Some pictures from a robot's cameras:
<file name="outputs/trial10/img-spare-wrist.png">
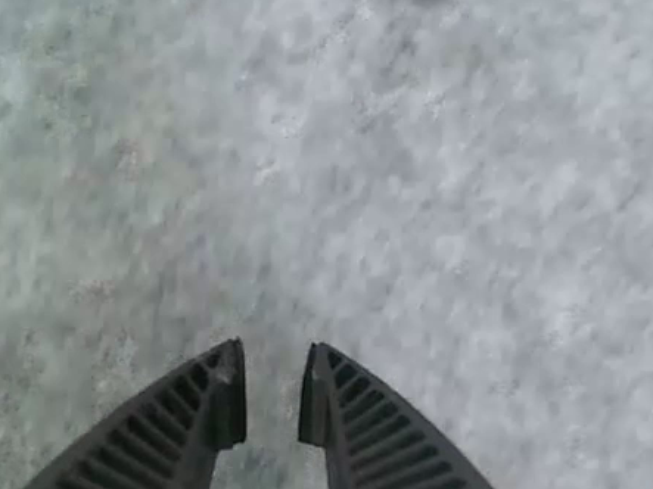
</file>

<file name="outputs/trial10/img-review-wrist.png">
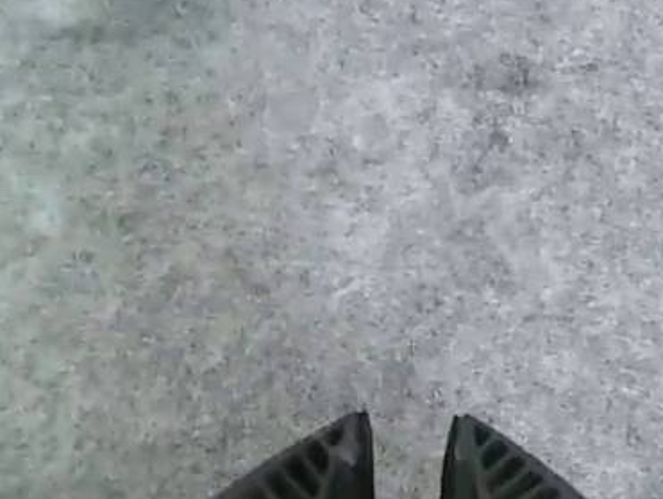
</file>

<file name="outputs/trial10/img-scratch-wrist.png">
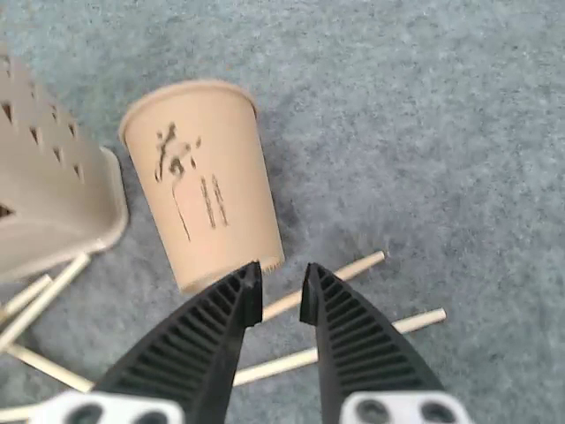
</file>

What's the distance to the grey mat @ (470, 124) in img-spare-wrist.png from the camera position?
16.9 cm
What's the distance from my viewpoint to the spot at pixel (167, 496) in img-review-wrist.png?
14.7 cm
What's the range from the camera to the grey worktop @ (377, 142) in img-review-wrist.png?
17.8 cm
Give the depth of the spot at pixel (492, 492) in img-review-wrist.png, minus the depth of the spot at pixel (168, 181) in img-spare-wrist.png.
-4.1 cm
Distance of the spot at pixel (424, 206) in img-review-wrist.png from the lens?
17.2 cm
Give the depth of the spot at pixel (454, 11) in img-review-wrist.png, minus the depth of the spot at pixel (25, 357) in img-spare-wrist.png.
6.2 cm
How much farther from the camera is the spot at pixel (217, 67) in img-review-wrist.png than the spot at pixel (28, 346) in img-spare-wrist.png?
5.1 cm
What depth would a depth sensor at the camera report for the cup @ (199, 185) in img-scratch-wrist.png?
17.4 cm
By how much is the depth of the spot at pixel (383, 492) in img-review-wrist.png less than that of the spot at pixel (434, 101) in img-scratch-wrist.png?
9.3 cm
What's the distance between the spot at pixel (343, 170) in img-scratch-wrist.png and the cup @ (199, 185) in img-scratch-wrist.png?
9.1 cm
